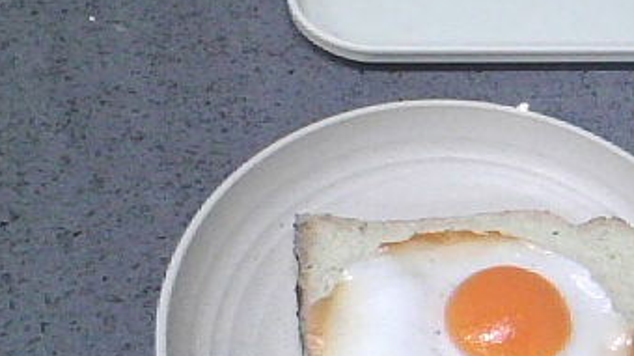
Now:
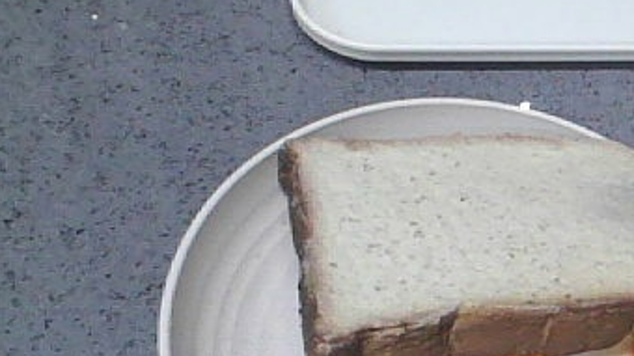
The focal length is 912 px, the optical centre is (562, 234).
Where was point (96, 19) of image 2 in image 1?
[93, 21]
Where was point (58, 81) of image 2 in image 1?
[55, 83]
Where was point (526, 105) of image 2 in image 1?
[524, 106]
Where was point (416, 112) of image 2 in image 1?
[414, 114]
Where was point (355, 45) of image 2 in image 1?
[352, 47]
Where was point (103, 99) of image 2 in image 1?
[100, 101]
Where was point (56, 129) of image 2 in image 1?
[53, 131]
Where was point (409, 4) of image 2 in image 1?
[407, 5]
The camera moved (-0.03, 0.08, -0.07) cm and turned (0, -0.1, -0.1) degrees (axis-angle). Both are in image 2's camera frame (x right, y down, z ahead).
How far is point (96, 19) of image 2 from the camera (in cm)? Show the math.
Match in image 1: (93, 21)
Lens distortion: small
With the camera's turn undone = (93, 21) rotated by (0, 0.1, 0.1) degrees = (95, 20)
Parallax in x = 95 - 96 = -1 px, too small to triangulate
Depth ≈ 37.8 cm
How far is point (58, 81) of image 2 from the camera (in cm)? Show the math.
Match in image 1: (55, 83)
Lens distortion: small
With the camera's turn undone = (55, 83) rotated by (0, 0.1, 0.1) degrees = (57, 82)
Parallax in x = 57 - 58 = -1 px, too small to triangulate
Depth ≈ 35.3 cm
